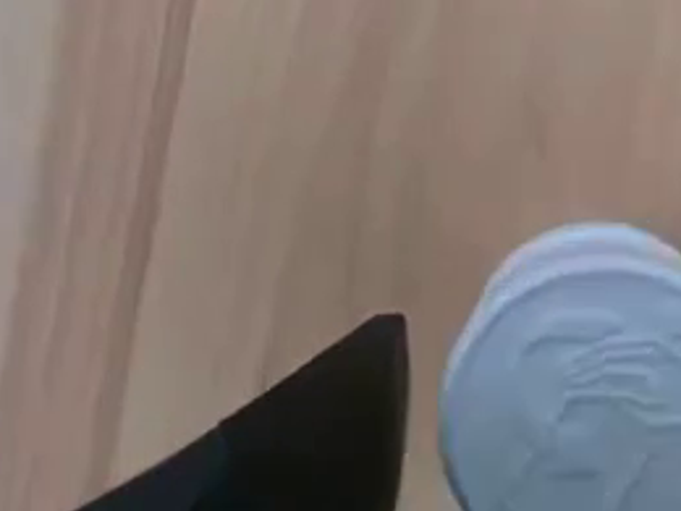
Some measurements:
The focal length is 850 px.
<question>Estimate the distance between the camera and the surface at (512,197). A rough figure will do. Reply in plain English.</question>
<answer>The surface at (512,197) sits about 14 centimeters away.</answer>
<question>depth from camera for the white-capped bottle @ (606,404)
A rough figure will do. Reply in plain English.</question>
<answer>I'd say 8 centimeters.</answer>
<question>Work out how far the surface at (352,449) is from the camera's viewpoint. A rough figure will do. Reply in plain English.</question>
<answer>I'd say 8 centimeters.</answer>
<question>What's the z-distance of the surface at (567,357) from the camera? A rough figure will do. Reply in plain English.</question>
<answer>8 centimeters.</answer>
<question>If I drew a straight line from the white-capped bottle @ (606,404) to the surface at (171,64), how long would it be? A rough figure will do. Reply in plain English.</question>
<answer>Estimated: 10 centimeters.</answer>
